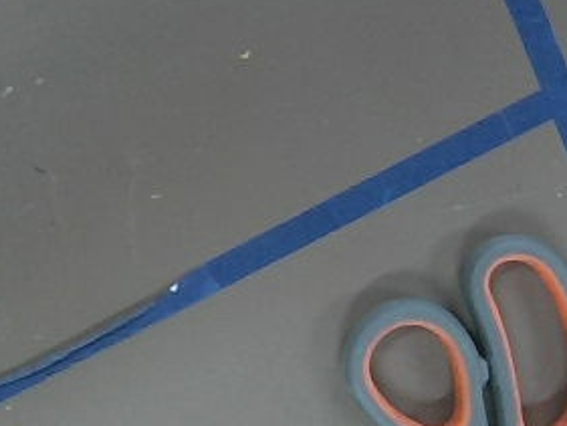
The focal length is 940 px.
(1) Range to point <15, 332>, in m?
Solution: About 0.281 m from the camera.
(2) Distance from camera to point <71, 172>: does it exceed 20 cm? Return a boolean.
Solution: True
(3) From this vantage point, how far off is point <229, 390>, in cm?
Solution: Roughly 29.2 cm from the viewpoint.
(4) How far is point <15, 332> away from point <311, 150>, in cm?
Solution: My estimate is 10.7 cm.
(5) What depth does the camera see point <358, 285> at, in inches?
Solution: About 11.6 in from the camera.
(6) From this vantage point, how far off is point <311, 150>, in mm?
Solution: That's 289 mm.
